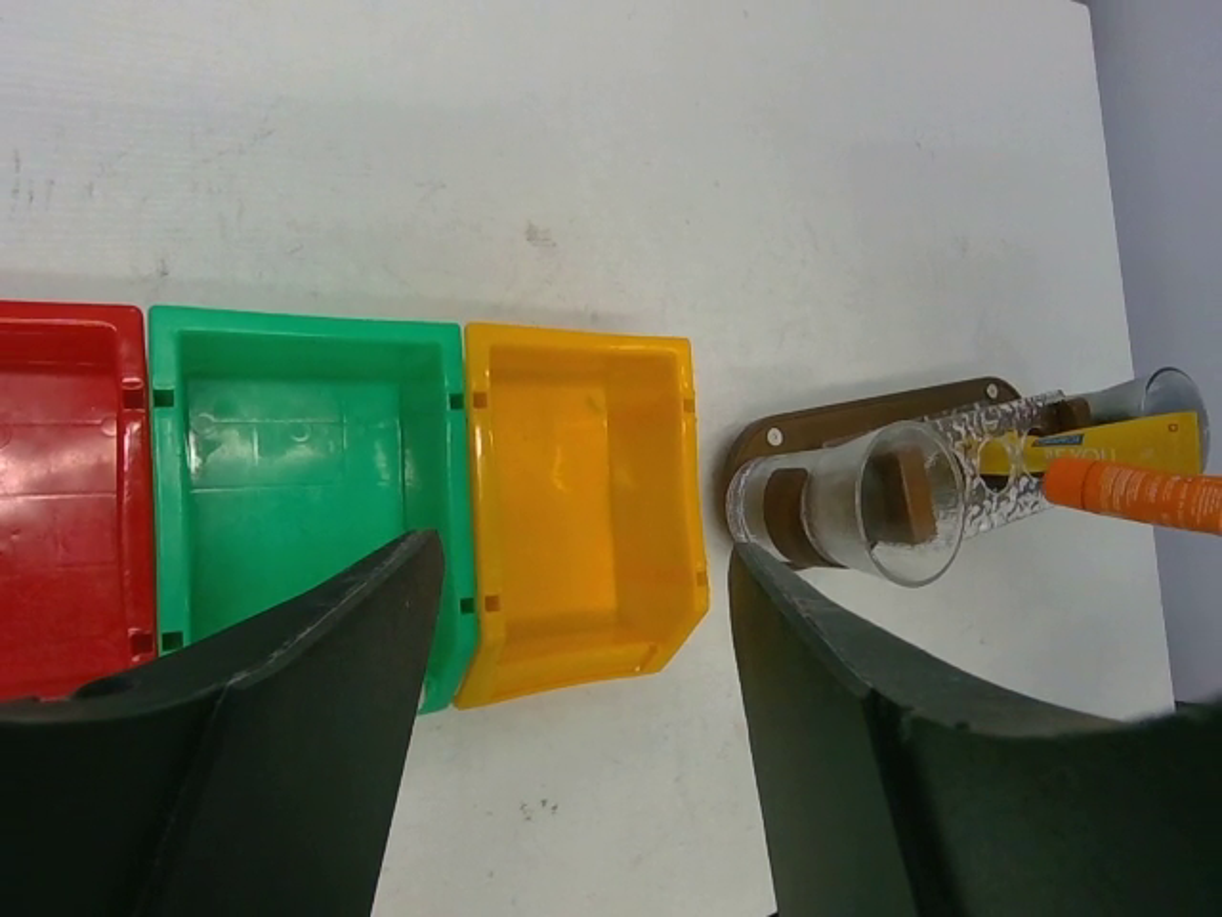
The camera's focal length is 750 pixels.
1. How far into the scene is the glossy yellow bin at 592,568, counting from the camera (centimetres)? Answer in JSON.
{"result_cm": 43.4}
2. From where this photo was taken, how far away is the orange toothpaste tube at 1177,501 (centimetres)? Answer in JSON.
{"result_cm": 36.5}
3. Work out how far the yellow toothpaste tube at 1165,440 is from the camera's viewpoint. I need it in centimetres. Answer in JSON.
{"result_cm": 41.5}
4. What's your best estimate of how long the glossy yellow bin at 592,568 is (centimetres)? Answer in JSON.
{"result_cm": 17.6}
